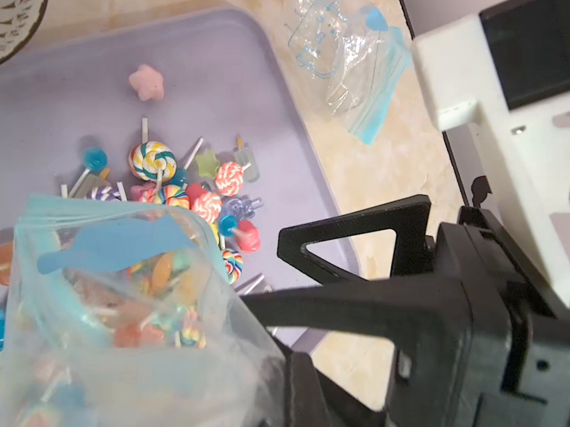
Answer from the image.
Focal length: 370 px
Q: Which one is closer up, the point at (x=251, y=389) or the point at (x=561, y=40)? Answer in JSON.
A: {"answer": "point at (x=251, y=389)"}
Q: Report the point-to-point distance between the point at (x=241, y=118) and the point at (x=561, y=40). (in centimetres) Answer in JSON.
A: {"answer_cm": 22.5}
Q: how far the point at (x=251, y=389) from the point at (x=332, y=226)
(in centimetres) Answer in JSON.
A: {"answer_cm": 12.0}
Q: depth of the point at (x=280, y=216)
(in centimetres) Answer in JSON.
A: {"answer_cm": 31.7}
